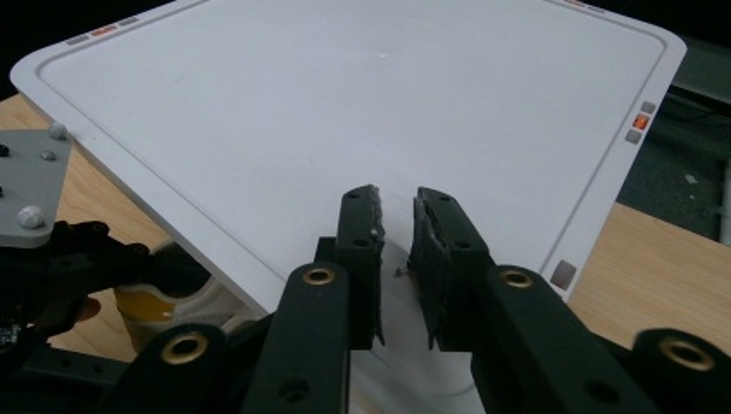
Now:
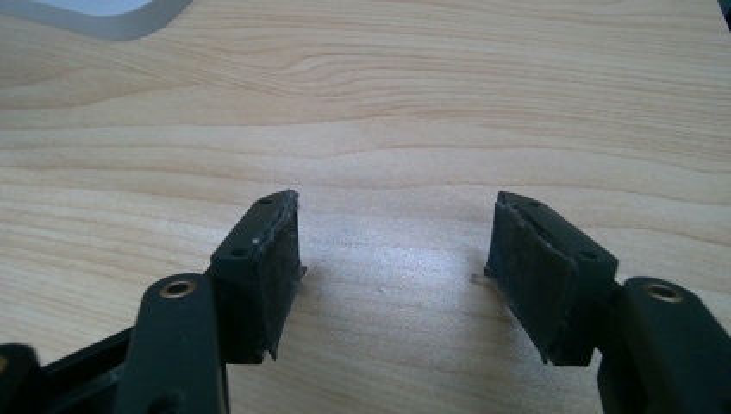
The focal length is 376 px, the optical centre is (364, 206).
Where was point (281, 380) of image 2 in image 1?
out of view
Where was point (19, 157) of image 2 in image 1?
out of view
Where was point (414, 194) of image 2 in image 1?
out of view
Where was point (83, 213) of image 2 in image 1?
out of view
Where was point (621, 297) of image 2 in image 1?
on the gripper
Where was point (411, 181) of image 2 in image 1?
out of view
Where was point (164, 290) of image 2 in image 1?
on the gripper
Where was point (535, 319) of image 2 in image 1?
on the gripper
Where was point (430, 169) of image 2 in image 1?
out of view
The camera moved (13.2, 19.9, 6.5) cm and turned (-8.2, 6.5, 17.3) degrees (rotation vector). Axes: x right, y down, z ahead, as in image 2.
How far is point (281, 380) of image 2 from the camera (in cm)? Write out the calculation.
In image 1: out of view, so can't triangulate
Depth ~ 9.6 cm
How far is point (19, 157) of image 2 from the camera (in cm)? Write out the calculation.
In image 1: out of view, so can't triangulate
Depth ~ 13.7 cm
